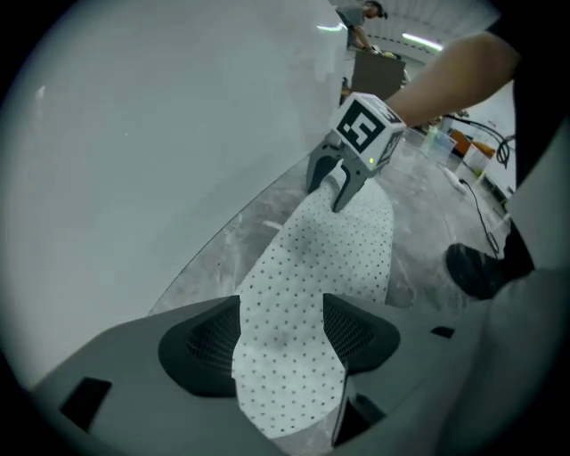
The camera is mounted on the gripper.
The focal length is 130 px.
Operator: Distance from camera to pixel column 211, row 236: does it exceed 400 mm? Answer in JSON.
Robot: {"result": false}
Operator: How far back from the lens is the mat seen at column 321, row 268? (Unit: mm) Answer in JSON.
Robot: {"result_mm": 199}
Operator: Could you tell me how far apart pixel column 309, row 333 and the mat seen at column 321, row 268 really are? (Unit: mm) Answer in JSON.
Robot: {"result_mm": 94}
